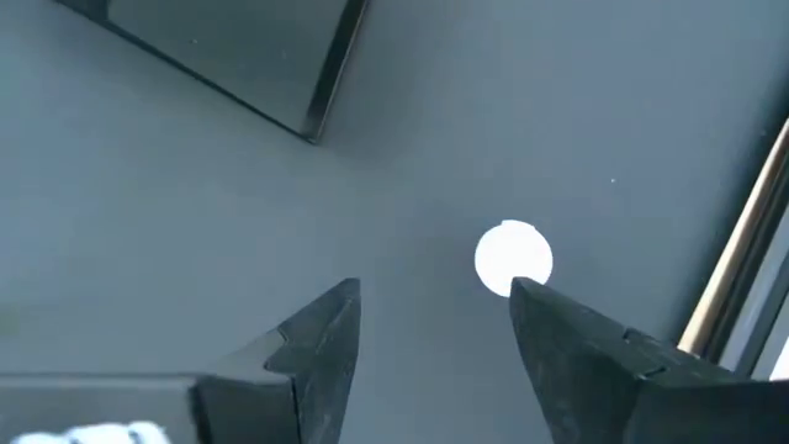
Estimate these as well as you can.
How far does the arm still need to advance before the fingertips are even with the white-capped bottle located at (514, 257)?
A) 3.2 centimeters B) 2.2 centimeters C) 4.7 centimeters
A
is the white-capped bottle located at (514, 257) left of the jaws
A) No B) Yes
A
